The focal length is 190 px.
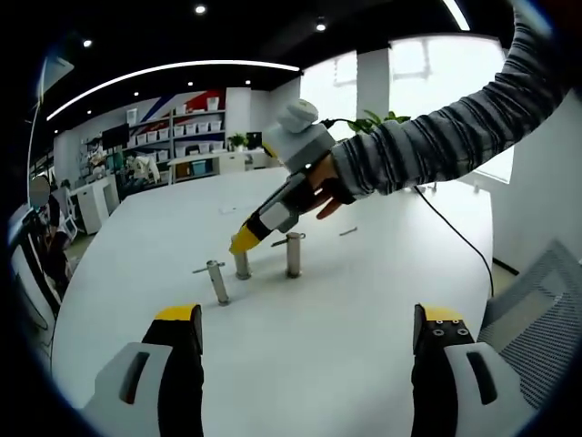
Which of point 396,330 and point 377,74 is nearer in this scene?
point 396,330

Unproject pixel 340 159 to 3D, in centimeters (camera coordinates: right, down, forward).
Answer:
(4.0, -6.6, 19.2)

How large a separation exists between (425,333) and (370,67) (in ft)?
11.30

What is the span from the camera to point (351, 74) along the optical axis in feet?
8.80

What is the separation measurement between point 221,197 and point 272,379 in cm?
59.5

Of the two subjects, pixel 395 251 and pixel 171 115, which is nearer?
pixel 395 251

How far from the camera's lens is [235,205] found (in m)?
0.54

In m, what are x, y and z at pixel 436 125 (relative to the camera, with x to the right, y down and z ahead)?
(0.149, -0.109, 0.156)

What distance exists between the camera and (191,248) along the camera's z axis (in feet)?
1.07

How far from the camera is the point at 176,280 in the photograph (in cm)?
24.0

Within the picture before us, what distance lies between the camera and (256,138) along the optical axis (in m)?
3.55

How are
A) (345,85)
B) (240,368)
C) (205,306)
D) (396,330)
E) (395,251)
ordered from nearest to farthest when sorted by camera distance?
1. (240,368)
2. (396,330)
3. (205,306)
4. (395,251)
5. (345,85)

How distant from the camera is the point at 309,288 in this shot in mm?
251

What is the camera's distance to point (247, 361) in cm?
14.6

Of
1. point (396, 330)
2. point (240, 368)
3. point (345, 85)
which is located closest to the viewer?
point (240, 368)

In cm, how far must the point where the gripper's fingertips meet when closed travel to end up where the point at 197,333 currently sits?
7.0

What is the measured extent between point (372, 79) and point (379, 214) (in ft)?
9.68

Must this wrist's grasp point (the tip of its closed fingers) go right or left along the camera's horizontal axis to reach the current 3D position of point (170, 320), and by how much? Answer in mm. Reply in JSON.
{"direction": "left", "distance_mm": 74}

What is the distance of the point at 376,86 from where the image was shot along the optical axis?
2.24 metres

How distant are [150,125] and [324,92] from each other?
4.64 meters

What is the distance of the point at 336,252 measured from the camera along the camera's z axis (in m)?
0.33

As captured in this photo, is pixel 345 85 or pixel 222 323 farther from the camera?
pixel 345 85

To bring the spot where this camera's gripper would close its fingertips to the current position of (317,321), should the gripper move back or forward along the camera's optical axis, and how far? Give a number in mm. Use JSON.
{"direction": "forward", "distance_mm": 84}

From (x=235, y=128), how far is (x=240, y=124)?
0.653ft

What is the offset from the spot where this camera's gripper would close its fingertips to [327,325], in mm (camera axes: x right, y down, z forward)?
(25, 57, 78)

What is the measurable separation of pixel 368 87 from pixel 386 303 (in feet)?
10.60

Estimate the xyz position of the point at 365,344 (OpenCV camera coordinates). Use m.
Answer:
(0.066, 0.129, 0.167)
